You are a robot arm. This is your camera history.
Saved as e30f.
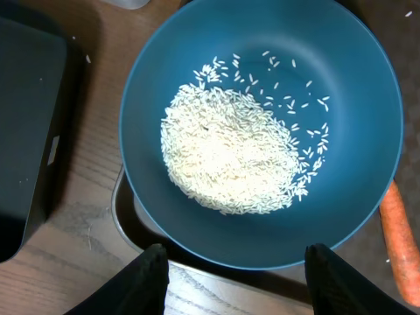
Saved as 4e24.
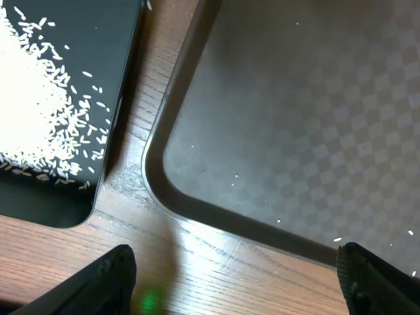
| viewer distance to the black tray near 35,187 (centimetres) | 25 |
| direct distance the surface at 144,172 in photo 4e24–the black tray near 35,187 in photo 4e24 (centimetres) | 9 |
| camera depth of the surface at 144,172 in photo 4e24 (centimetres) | 24 |
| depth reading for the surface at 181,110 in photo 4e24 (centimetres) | 23 |
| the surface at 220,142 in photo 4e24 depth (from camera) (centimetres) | 23 |
